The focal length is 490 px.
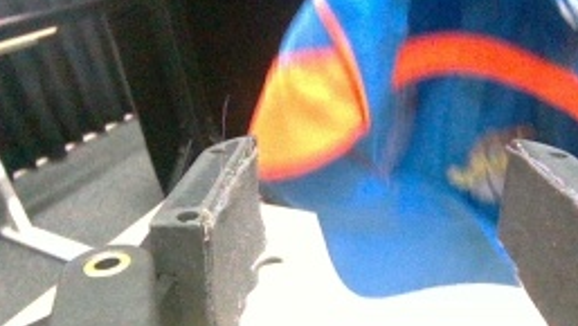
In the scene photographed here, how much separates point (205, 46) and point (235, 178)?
1539mm

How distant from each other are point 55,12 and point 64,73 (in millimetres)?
1156

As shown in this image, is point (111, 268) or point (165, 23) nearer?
point (111, 268)

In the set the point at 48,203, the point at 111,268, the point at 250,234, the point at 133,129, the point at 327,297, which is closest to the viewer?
the point at 111,268

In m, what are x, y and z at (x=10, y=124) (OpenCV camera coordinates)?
(-1.175, -0.163, 2.188)

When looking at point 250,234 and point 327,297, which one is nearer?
point 250,234

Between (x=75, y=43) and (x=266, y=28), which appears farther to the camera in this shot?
(x=75, y=43)

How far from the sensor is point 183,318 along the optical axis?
78 mm

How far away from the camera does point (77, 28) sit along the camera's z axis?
235.5 centimetres

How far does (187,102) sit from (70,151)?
3.839 ft

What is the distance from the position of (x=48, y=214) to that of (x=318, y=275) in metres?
1.74

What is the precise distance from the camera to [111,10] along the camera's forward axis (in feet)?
4.54

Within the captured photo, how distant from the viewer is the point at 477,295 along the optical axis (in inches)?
18.34

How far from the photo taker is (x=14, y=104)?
2.18 meters

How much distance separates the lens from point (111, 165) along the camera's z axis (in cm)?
230.2

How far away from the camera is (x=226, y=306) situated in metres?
0.08

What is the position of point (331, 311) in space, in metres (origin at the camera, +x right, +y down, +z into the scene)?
(0.043, 0.147, 0.483)

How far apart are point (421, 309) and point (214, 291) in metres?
0.43

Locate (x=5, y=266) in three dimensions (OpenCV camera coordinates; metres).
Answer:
(-0.934, 0.344, 1.715)

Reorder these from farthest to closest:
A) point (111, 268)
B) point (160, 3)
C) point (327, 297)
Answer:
1. point (160, 3)
2. point (327, 297)
3. point (111, 268)

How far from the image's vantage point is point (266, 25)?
1425mm

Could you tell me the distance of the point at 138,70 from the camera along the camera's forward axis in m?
1.58

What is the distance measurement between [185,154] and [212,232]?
1.63 meters
